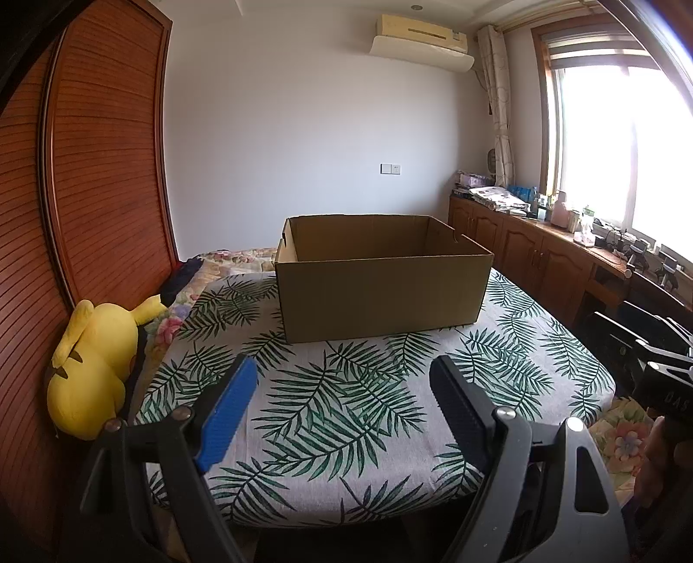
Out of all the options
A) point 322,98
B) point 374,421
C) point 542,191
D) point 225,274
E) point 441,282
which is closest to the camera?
point 374,421

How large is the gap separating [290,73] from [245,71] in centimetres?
37.1

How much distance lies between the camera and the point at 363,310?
34.9 centimetres

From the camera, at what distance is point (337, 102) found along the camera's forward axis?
1.720 metres

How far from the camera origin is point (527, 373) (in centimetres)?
29.2

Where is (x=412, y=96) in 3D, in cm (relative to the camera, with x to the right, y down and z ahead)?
(57.0, -159.9, 174.9)

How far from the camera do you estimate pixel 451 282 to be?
0.350m

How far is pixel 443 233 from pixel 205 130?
2095 mm

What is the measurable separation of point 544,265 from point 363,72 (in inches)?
75.94

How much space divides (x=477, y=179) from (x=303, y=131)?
146.4 centimetres

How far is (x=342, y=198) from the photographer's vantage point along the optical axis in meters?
2.108

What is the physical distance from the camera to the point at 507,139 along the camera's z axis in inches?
62.99

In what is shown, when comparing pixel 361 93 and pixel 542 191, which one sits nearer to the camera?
pixel 542 191

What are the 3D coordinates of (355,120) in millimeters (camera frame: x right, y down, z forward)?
(84, -1334, 1812)

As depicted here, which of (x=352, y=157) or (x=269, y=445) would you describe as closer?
(x=269, y=445)

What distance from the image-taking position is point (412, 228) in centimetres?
54.7

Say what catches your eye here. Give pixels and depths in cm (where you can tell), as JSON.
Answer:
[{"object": "open brown cardboard box", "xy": [381, 299], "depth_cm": 34.5}, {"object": "yellow plush toy", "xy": [93, 368]}, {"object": "leaf-print cloth", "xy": [347, 412], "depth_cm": 26.1}, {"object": "wooden wardrobe", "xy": [87, 195]}]

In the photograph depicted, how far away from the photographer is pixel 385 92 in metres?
1.718
